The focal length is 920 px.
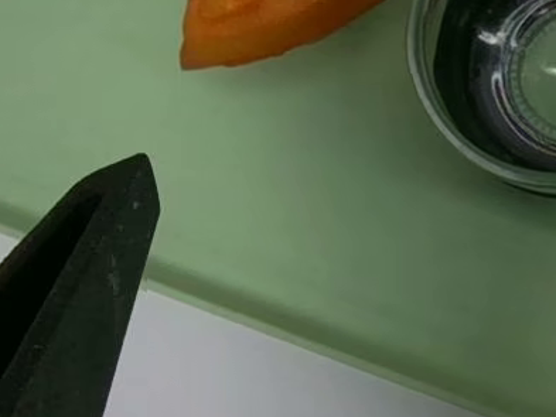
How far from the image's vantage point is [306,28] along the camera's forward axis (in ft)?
0.868

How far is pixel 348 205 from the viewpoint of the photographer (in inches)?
11.10

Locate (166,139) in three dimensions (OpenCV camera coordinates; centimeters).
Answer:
(-3.5, -2.2, 30.8)

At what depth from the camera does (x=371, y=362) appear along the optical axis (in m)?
0.275

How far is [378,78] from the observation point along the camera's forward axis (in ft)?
0.922

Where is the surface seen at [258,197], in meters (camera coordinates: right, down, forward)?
(-0.005, -0.003, 0.294)

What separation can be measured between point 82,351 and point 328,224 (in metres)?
0.185

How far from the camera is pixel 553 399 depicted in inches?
9.97

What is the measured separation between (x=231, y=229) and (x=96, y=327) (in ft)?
0.625

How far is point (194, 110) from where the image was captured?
0.305m

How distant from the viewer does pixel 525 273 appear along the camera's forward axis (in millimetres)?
259

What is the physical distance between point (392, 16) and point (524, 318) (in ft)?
0.329

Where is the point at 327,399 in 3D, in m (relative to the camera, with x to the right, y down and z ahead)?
(0.016, 0.058, 0.281)

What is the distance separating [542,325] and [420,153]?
6.3cm

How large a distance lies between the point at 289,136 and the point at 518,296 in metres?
0.087

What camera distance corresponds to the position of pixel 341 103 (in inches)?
11.23

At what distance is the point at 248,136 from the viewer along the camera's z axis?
29.7cm
